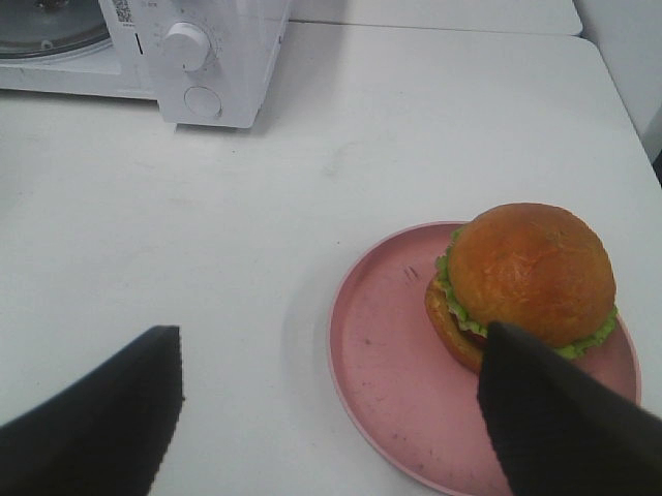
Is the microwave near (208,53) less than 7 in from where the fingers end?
no
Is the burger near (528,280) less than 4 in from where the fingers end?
no
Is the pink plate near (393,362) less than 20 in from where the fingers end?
yes
